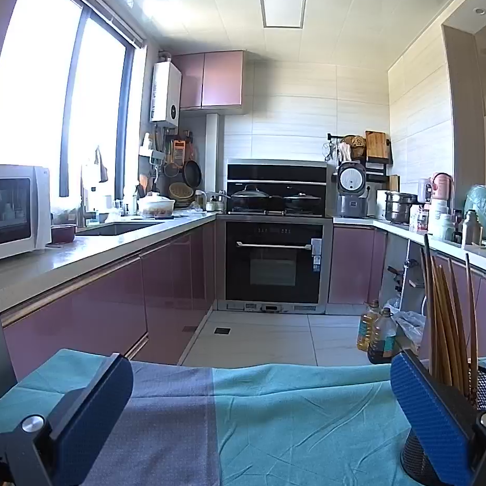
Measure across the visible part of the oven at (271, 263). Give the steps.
Physical size ≈ 85.9 cm
Edges: (221, 262), (329, 265)
Size in the image = √((329 - 221)² + (265 - 262)²) = 108 px
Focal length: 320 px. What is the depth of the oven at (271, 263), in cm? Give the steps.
Distance = focal length × physical size / size in the image = 320 × 85.9 / 108 = 254.5 cm
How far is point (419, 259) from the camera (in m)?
1.72
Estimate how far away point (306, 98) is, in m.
2.79
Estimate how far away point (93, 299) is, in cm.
81.2
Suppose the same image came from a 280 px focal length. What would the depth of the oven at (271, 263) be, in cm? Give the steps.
Distance = focal length × physical size / size in the image = 280 × 85.9 / 108 = 222.7 cm
